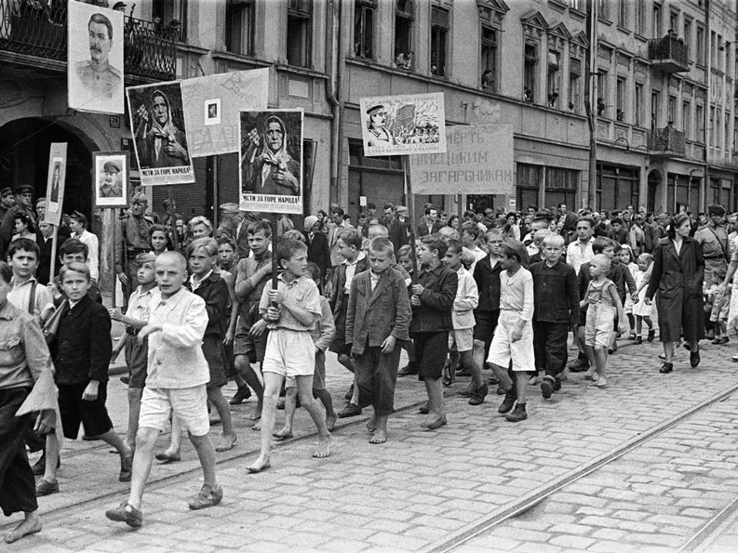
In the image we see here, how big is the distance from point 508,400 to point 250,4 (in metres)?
14.7

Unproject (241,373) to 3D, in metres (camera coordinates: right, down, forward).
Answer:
(-1.13, 0.86, 9.17)

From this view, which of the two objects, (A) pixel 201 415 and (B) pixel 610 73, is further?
(B) pixel 610 73

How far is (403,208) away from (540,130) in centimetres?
1866

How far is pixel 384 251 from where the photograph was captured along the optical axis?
28.3 ft

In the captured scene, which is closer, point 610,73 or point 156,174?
point 156,174

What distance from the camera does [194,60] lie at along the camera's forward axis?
20618 mm

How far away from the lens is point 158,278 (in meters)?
6.32

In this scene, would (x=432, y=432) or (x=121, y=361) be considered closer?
(x=432, y=432)

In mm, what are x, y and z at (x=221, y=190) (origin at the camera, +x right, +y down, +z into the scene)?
(-3096, -1811, 21698)

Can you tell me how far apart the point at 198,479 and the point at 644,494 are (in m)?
2.96

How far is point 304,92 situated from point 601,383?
13764mm

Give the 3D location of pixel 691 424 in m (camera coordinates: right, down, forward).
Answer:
(2.86, 1.31, 9.20)

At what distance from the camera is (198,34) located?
68.1 ft

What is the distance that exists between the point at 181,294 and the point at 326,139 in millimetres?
17800

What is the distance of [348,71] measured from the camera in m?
24.7

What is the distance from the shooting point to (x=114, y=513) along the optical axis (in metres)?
5.78

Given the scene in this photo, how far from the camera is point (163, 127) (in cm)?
1115

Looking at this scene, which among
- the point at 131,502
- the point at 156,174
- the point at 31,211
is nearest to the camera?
the point at 131,502

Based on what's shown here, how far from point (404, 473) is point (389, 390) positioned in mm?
1324

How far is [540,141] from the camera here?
33945 millimetres

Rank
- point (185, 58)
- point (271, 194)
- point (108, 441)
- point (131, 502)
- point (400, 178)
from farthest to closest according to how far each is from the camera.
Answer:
point (400, 178) > point (185, 58) > point (271, 194) > point (108, 441) > point (131, 502)

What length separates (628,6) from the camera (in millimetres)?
40600
